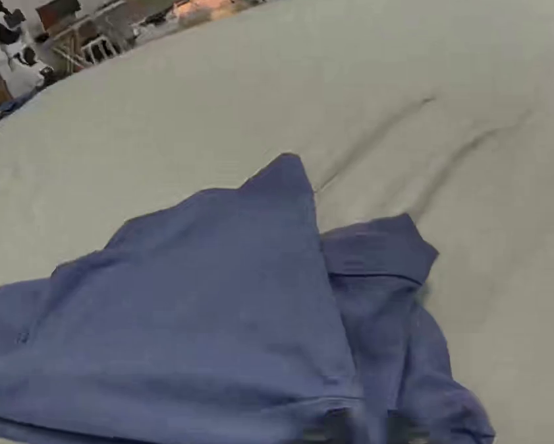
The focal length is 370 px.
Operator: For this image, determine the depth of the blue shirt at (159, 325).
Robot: 0.228 m
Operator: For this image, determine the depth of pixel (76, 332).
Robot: 0.253 m
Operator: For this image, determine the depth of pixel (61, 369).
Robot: 0.227 m
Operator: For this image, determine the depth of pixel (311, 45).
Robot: 0.509 m
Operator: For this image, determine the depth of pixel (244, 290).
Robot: 0.224 m
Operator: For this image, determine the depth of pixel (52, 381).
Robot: 0.220 m
